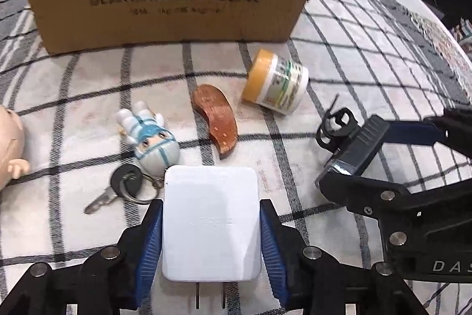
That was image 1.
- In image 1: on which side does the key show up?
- Left.
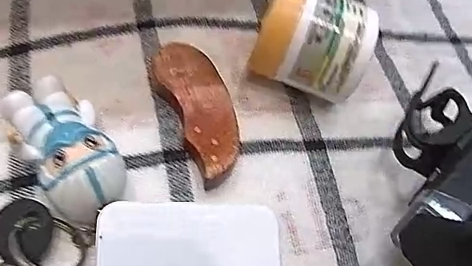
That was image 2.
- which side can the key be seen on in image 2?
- Left.
